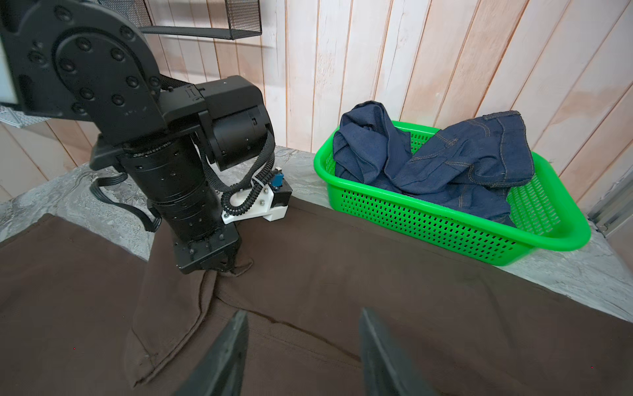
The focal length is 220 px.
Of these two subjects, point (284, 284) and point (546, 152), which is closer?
point (284, 284)

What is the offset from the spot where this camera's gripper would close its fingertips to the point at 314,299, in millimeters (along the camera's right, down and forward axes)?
(19, 86, 215)

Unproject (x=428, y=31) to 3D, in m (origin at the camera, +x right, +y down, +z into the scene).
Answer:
(0.236, -0.284, 0.412)

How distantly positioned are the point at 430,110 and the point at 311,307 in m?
0.45

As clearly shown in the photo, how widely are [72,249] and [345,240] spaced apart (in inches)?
18.20

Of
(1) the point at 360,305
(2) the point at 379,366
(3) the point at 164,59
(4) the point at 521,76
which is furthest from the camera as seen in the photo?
(3) the point at 164,59

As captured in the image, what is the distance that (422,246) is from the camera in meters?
0.37

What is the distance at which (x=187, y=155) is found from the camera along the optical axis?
19.1 cm

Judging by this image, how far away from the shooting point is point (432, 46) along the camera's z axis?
0.42 metres

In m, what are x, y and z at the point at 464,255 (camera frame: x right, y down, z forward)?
(0.263, 0.092, 0.358)

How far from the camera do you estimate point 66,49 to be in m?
0.11

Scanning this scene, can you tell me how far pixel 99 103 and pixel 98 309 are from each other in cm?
30.5

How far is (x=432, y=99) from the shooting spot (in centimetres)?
46.5

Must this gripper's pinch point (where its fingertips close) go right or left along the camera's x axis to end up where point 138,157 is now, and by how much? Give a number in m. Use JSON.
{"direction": "left", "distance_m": 0.118}

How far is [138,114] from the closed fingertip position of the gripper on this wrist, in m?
0.15

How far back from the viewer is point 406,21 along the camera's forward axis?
1.364 feet

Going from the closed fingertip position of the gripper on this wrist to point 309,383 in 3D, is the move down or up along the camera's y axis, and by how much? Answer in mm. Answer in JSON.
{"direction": "down", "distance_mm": 141}

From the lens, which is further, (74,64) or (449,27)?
(449,27)

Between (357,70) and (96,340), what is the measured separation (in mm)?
607

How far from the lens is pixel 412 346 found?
0.27m

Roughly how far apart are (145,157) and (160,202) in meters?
0.05

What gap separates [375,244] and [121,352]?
0.37 meters

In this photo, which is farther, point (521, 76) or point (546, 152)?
point (546, 152)

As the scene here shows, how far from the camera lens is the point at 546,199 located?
1.101 feet

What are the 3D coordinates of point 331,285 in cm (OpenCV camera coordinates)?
(4.4, 12.5, 32.3)

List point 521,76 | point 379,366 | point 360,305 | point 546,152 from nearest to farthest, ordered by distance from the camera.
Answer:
point 379,366, point 360,305, point 521,76, point 546,152

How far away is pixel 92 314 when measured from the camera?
0.30m
